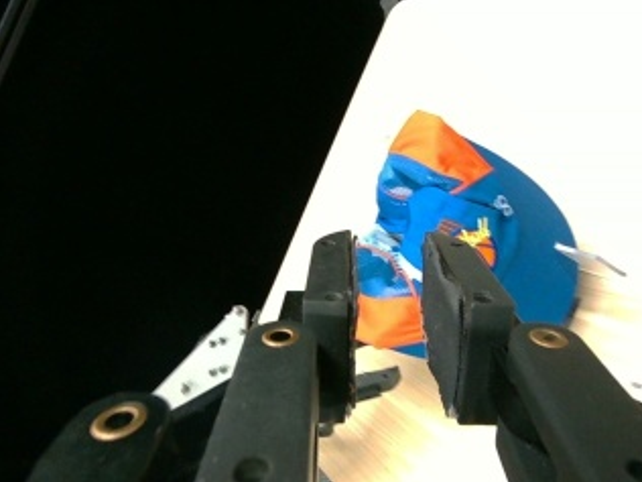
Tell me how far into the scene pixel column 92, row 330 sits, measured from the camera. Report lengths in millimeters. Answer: 1149 millimeters
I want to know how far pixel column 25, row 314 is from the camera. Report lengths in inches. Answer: 41.7 inches
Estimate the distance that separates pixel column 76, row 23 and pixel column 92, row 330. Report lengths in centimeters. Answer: 71.2 centimeters
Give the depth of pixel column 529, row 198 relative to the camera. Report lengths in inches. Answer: 10.7 inches
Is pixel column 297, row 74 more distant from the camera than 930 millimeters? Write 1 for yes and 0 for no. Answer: 1
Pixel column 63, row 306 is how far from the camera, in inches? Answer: 43.2 inches
